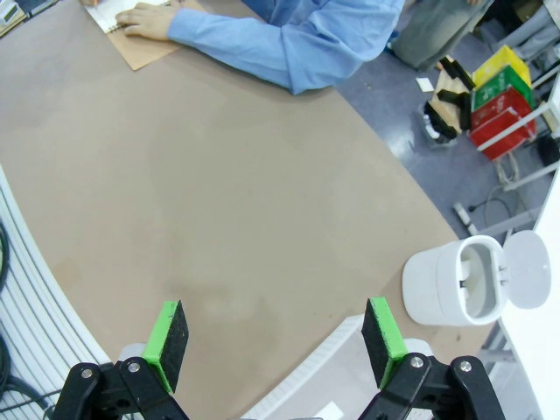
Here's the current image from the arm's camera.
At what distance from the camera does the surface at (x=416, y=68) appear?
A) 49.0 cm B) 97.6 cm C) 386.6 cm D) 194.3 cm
D) 194.3 cm
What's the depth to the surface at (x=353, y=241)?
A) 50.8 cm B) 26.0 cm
A) 50.8 cm
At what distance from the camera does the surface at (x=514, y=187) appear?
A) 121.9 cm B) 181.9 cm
B) 181.9 cm
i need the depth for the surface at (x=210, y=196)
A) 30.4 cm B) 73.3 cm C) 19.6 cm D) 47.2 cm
D) 47.2 cm
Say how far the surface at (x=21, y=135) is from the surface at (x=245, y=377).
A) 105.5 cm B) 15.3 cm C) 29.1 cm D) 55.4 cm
D) 55.4 cm
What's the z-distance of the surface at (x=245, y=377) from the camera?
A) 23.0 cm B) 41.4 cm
B) 41.4 cm
